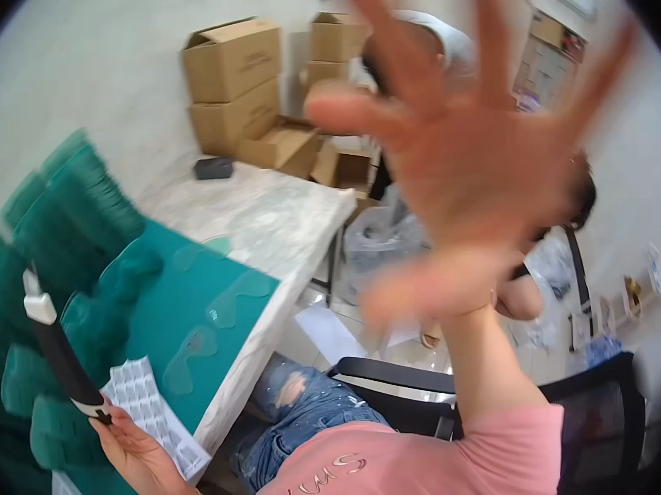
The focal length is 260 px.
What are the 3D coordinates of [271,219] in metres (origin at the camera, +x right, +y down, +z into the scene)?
(-0.148, -0.071, 0.630)

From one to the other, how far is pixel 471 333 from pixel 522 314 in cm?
100.2

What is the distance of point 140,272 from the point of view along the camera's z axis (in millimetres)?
482

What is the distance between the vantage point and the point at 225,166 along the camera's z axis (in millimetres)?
722

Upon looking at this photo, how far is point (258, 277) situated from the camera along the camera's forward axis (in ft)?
1.826

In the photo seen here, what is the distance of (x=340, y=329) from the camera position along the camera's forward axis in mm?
1283

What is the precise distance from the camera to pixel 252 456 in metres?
0.416

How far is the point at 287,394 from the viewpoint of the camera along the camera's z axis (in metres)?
0.478

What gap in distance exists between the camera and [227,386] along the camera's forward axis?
386mm

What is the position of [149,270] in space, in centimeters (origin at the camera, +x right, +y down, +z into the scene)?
(-43.3, 5.4, 49.7)

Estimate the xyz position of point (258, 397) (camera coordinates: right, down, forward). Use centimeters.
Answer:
(-16.3, 34.1, 49.1)

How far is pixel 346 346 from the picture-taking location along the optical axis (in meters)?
1.190

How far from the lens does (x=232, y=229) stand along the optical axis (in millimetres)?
608
